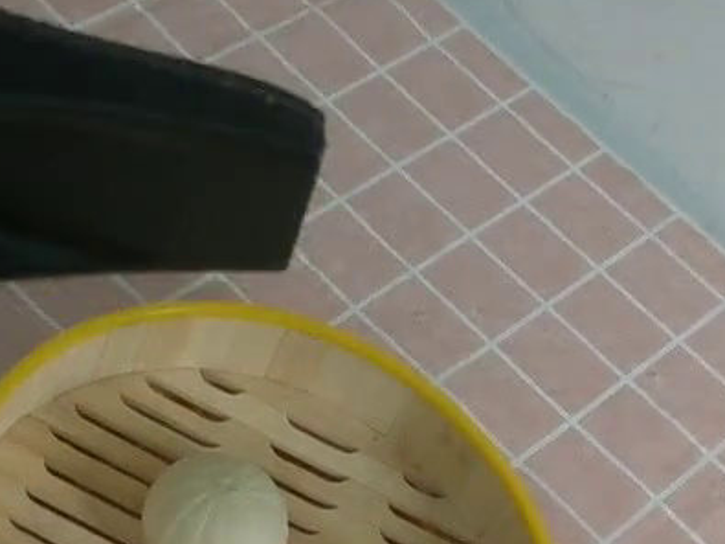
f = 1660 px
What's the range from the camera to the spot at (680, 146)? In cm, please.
Around 82.1 centimeters.
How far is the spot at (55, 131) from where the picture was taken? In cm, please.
That's 18.7 centimeters.
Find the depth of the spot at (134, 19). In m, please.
0.821 meters.
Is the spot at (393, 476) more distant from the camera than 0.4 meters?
yes
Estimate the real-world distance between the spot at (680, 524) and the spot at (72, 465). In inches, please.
That's roughly 10.4 inches.
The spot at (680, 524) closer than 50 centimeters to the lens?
no
